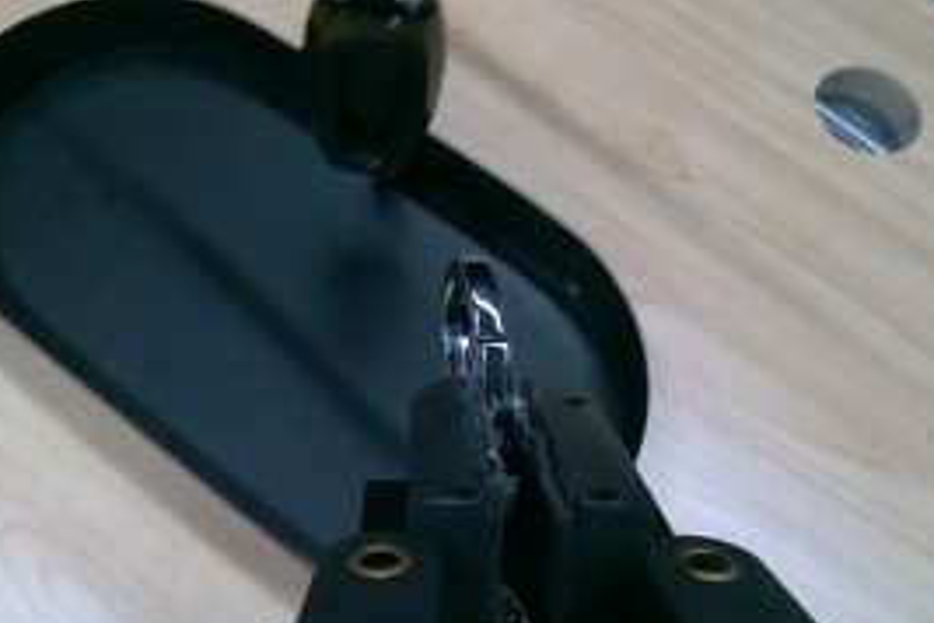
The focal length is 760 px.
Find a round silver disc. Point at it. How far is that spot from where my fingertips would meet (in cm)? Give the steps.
Where the fingertips would meet: pixel (496, 460), depth ≈ 11.2 cm
Round silver disc: pixel (869, 110), depth ≈ 35.0 cm
Ahead = object depth - fingertip depth = 35.0 - 11.2 = 23.8 cm
Right of the fingertips ≈ 19.2 cm
Down from the fingertips ≈ -14.8 cm
Straight-line distance = √(ahead² + right² + down²) = √(23.8² + 19.2² + (-14.8)²) = 34.0 cm
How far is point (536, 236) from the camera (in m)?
0.29
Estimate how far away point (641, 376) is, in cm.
26.5
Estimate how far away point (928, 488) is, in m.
0.29
